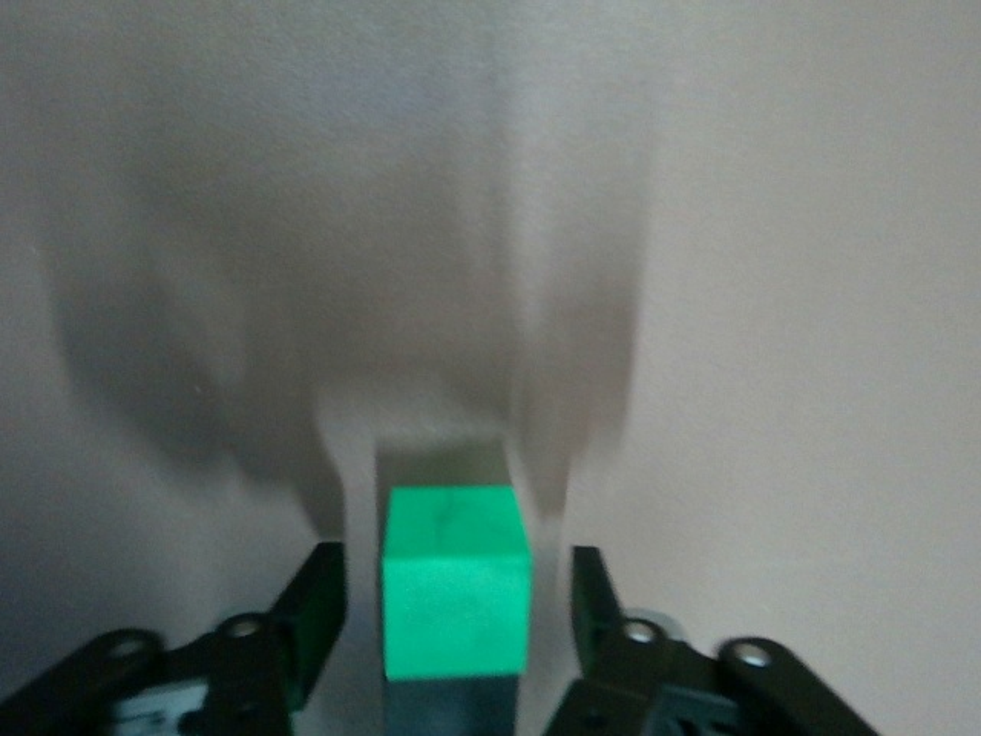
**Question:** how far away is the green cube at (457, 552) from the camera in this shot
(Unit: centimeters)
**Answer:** 13.3 centimeters

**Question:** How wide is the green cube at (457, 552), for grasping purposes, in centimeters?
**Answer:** 3.3 centimeters

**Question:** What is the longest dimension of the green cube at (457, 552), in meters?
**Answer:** 0.048 meters

